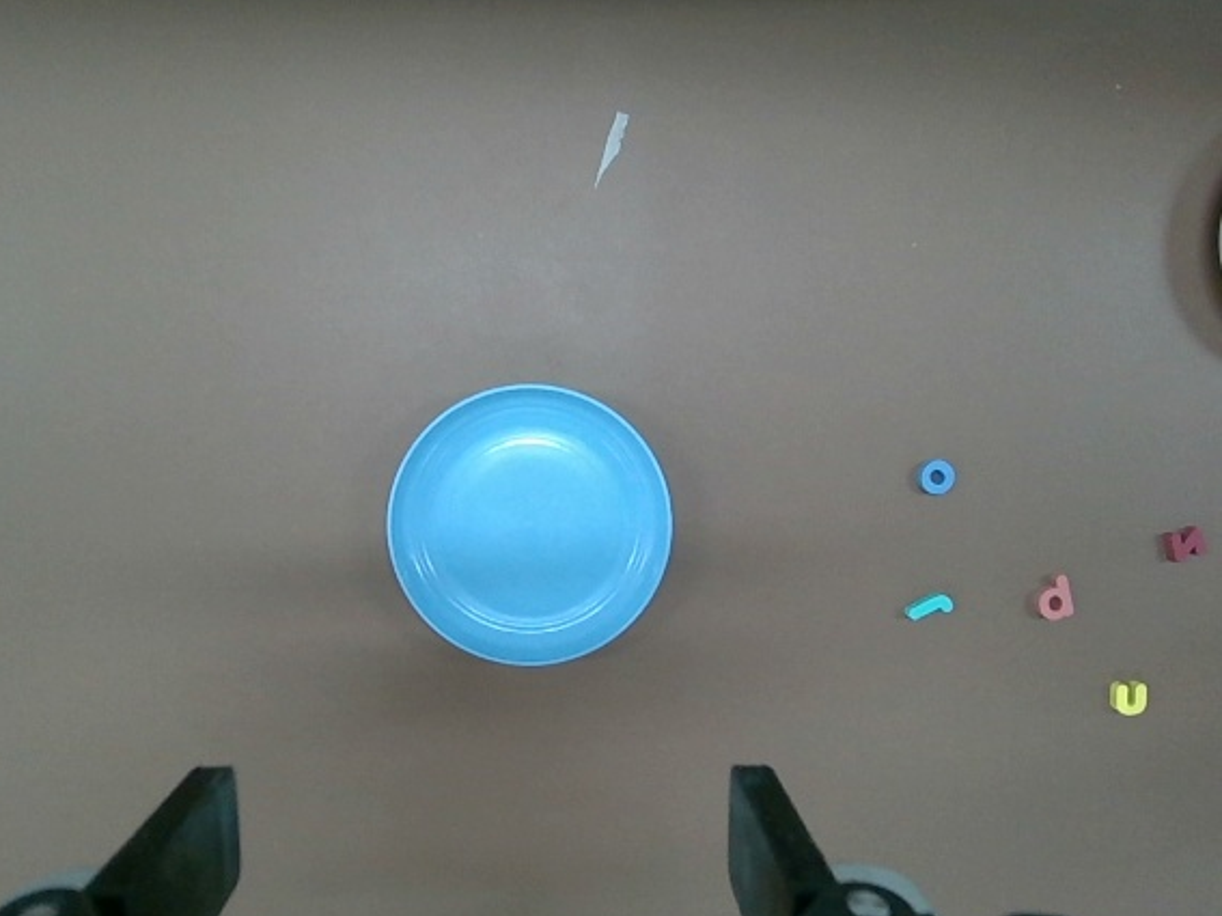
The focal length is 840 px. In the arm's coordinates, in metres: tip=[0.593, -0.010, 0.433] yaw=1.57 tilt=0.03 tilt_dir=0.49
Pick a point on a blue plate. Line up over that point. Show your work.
Blue plate: pixel (529, 503)
Spot straight below the gripper: (515, 484)
Error right in the picture ≈ 0.010 m
Error up in the picture ≈ -0.014 m
Picture right, in the arm's axes = (cos(yaw), sin(yaw)) = (cos(1.57), sin(1.57)) = (0.001, 1.000)
Picture up, in the arm's axes = (-sin(yaw), cos(yaw)) = (-1.000, 0.001)
Move = error right × picture right + error up × picture up = 0.010 × (0.001, 1.000) + (-0.014) × (-1.000, 0.001) = (0.014, 0.010) m
Goal = tip + move = (0.593, -0.010) + (0.014, 0.010) = (0.607, 0.000) m
Distance to move = √(0.014² + 0.010²) = 0.017 m
Lined up already (within 0.02 m)? 0.017 < 0.02, so yes
